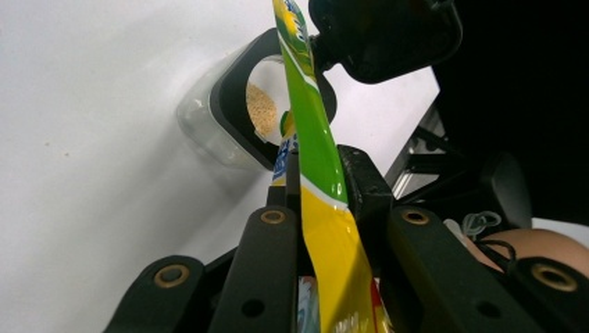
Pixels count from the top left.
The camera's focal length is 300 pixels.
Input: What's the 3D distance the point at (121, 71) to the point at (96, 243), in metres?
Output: 0.12
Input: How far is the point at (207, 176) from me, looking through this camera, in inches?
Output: 10
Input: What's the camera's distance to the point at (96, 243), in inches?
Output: 8
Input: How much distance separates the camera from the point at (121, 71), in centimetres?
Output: 20
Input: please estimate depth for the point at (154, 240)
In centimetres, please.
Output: 22
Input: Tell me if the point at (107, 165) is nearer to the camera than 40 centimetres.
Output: yes
